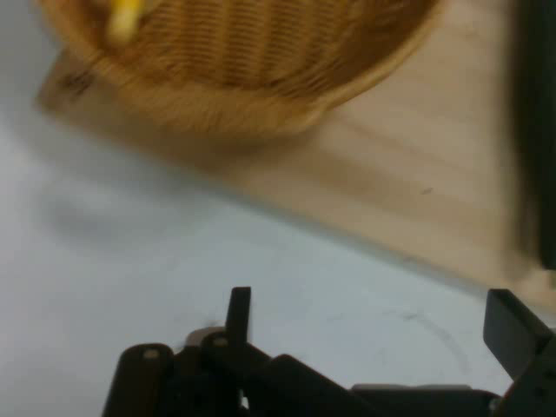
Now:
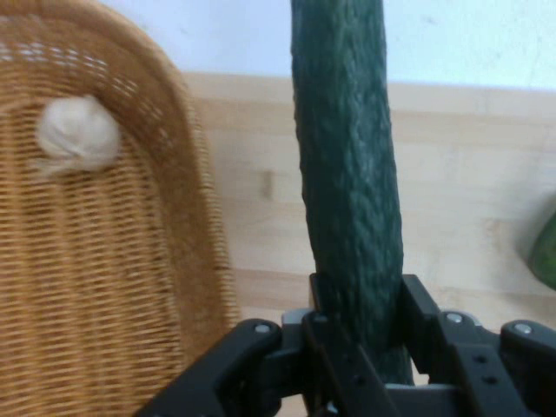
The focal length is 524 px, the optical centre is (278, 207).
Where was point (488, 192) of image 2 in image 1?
out of view
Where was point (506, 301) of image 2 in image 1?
out of view
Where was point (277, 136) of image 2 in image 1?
out of view
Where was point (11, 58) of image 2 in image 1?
out of view
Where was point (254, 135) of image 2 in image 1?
out of view
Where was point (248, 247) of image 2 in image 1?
out of view
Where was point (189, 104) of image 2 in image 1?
out of view
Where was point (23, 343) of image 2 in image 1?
out of view
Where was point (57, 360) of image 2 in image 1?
out of view
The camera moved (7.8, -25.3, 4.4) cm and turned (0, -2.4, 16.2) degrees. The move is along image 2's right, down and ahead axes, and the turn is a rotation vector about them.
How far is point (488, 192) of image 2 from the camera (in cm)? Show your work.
Match in image 1: out of view, so can't triangulate
Depth by eye ≈ 34.7 cm
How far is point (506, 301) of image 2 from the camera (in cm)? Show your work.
Match in image 1: out of view, so can't triangulate
Depth by eye ≈ 33.4 cm
